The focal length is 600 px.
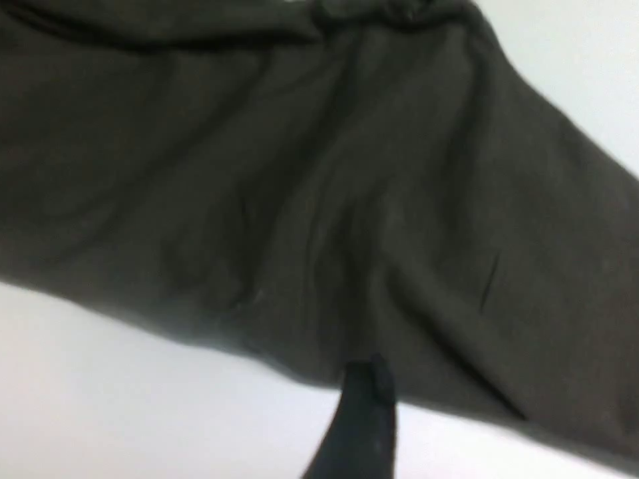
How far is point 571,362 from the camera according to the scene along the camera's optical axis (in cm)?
31.5

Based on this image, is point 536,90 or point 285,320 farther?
point 536,90

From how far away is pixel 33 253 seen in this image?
0.32 metres

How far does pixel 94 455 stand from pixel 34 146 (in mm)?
170

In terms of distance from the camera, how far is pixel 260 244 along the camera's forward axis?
0.32 metres

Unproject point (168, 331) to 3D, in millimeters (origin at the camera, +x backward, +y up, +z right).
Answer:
(-327, -50, -82)

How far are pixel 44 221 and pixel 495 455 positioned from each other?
26.4 cm

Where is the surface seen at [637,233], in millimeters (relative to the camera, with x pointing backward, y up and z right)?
(-335, 3, 175)

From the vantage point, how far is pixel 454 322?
319 millimetres

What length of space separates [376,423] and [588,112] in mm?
324

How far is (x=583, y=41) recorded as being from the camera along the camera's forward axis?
1.229ft

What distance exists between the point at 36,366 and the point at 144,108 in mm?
156

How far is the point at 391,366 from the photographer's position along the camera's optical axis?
1.014ft

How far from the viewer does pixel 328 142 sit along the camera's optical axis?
35.1cm

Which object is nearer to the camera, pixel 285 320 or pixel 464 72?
pixel 285 320

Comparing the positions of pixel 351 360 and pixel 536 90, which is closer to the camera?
pixel 351 360

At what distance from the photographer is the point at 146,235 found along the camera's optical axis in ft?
1.07

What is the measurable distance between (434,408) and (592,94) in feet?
0.68

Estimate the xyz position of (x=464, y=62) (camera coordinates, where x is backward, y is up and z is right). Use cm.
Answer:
(-36.9, 10.7, 8.8)

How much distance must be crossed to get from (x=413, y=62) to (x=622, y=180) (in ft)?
0.45

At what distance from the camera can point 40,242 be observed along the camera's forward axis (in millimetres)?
322
